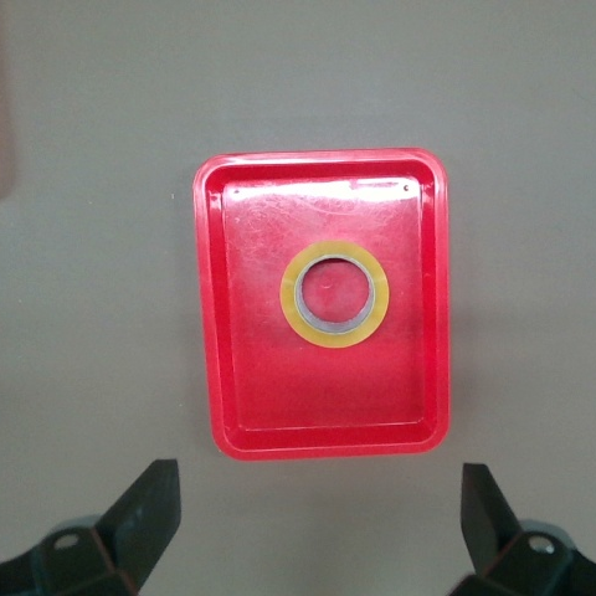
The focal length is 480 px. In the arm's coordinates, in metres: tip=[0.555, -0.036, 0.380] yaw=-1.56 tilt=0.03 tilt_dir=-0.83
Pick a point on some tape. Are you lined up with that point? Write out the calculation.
Tape: at (335, 339)
Spot straight below the gripper: (337, 319)
Offset right in the picture ≈ -0.002 m
Offset up in the picture ≈ -0.015 m
Picture right, in the arm's axes = (cos(yaw), sin(yaw)) = (cos(-1.56), sin(-1.56)) = (0.011, -1.000)
Picture up, in the arm's axes = (-sin(yaw), cos(yaw)) = (1.000, 0.011)
Move = offset right × picture right + offset up × picture up = -0.002 × (0.011, -1.000) + (-0.015) × (1.000, 0.011) = (-0.015, 0.002) m
Target = tip + move = (0.555, -0.036) + (-0.015, 0.002) = (0.540, -0.034) m
Distance to move = √((-0.015)² + 0.002²) = 0.015 m
Lined up (within 0.02 m)? 0.015 < 0.02, so yes
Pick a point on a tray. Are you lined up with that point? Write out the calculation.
Tray: at (255, 397)
Spot straight below the gripper: (337, 319)
Offset right in the picture ≈ -0.097 m
Offset up in the picture ≈ -0.092 m
Picture right, in the arm's axes = (cos(yaw), sin(yaw)) = (cos(-1.56), sin(-1.56)) = (0.011, -1.000)
Picture up, in the arm's axes = (-sin(yaw), cos(yaw)) = (1.000, 0.011)
Move = offset right × picture right + offset up × picture up = -0.097 × (0.011, -1.000) + (-0.092) × (1.000, 0.011) = (-0.093, 0.096) m
Target = tip + move = (0.555, -0.036) + (-0.093, 0.096) = (0.462, 0.060) m
Distance to move = √((-0.093)² + 0.096²) = 0.134 m
Lined up (within 0.02 m)? 0.134 ≥ 0.02, so no
